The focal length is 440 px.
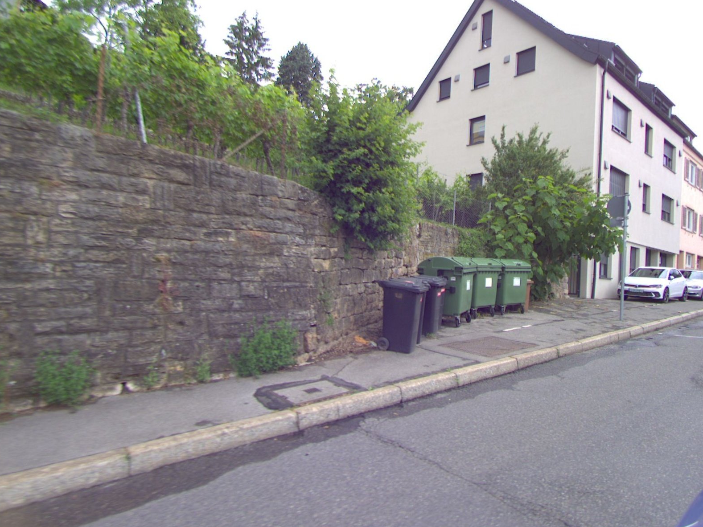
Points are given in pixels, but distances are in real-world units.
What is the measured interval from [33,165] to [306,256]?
315 cm

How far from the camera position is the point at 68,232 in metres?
4.49

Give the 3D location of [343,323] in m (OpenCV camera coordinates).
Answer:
(-0.11, 0.91, 6.94)

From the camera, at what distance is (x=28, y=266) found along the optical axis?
13.8 ft

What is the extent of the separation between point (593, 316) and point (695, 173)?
23896 millimetres

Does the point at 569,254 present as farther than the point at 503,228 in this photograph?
Yes

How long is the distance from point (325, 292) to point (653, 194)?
22.1 meters

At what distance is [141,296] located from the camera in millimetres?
4772

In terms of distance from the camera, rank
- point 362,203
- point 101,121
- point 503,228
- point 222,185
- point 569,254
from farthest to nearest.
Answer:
1. point 569,254
2. point 503,228
3. point 362,203
4. point 222,185
5. point 101,121

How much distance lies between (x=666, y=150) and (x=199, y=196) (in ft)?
85.1

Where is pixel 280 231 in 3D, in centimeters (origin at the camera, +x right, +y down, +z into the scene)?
(-94, -41, 594)

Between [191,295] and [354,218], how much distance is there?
2.88m

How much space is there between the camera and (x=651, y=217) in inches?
841

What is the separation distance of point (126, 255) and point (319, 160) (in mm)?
2843

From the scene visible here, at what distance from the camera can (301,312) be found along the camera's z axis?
5.98 metres

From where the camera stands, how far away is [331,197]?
6911 mm

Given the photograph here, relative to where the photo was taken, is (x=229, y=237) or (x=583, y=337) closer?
(x=229, y=237)

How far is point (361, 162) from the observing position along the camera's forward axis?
22.5 ft

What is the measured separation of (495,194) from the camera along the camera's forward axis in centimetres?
1320

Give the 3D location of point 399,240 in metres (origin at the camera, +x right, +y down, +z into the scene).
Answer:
(1.00, -0.46, 9.14)

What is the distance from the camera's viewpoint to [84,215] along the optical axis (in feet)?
15.1

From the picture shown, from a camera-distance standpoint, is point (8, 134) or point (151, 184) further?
point (151, 184)

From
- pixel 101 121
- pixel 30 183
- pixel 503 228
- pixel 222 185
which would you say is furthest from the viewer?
pixel 503 228
